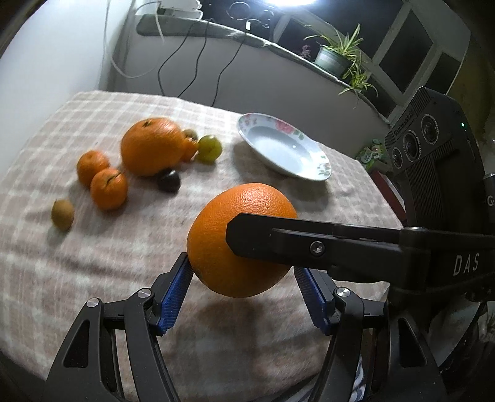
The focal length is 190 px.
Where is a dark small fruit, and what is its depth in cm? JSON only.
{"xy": [167, 179], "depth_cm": 18.3}
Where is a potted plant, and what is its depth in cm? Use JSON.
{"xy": [336, 57], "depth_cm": 52.9}
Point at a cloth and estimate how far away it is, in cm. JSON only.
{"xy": [225, 349], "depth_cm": 11.6}
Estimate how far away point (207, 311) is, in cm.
13.1
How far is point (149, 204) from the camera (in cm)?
17.1
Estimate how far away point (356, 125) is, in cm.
75.4
